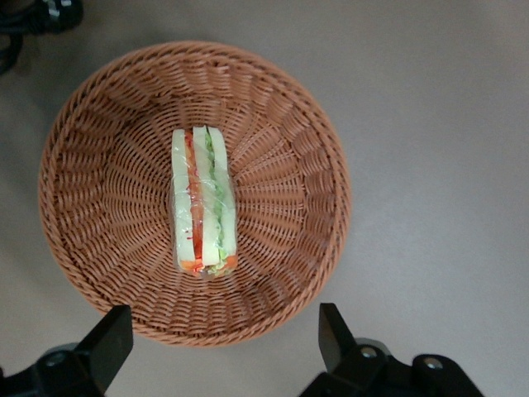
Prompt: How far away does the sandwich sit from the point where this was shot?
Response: 29.3 cm.

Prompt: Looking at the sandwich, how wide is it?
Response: 5.7 cm, roughly.

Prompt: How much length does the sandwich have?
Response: I'd say 14.9 cm.

